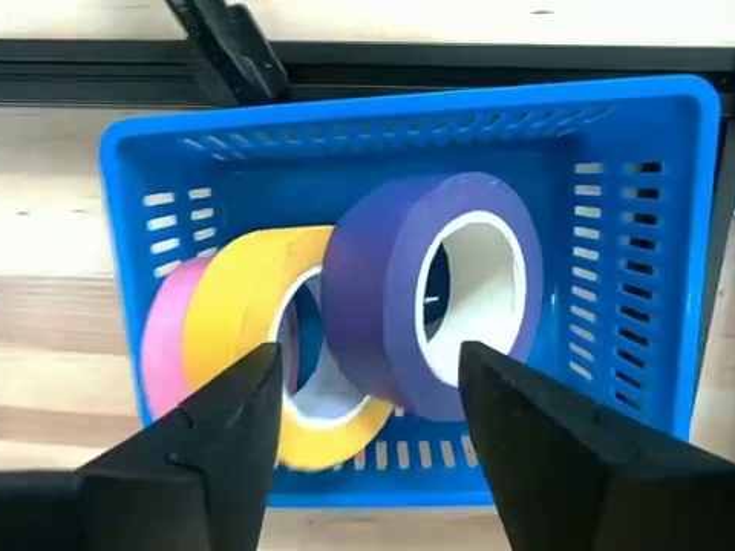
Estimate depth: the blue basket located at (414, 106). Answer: 11.7 centimetres
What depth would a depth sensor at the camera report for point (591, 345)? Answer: 17.3 centimetres
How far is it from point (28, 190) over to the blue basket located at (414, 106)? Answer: 15.6 centimetres
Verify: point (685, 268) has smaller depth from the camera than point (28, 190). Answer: yes
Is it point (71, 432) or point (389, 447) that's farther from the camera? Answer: point (71, 432)
